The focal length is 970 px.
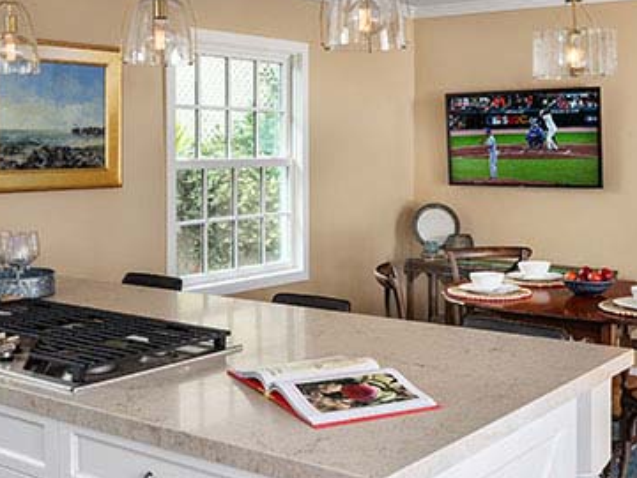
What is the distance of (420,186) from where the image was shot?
6.92m

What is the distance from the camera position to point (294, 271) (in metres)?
5.88

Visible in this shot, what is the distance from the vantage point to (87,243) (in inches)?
185

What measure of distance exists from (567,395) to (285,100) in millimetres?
4080

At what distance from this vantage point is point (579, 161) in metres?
6.12

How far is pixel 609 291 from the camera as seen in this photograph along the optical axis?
177 inches

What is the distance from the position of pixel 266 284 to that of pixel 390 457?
411 centimetres

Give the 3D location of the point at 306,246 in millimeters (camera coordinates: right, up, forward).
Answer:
(-70, -49, 5947)

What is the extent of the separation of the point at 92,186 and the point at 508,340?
2733 millimetres

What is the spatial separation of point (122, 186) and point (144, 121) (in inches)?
14.1

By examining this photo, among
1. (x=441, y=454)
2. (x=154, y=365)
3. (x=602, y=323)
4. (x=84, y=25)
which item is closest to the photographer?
(x=441, y=454)

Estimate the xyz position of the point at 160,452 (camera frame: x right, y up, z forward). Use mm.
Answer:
(-296, -400, 1819)

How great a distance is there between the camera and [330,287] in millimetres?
6215

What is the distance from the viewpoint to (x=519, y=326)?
311cm

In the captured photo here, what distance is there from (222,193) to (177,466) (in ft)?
12.5

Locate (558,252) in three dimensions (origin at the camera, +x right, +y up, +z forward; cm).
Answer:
(158, -9, 635)

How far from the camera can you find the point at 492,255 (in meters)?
5.62

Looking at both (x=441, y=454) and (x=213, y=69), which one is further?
(x=213, y=69)

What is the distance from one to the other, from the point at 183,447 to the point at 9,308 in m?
1.43

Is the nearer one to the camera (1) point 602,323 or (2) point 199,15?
(1) point 602,323

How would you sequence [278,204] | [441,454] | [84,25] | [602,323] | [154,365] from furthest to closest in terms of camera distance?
[278,204], [84,25], [602,323], [154,365], [441,454]

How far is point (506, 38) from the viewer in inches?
251

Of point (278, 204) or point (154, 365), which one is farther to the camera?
point (278, 204)
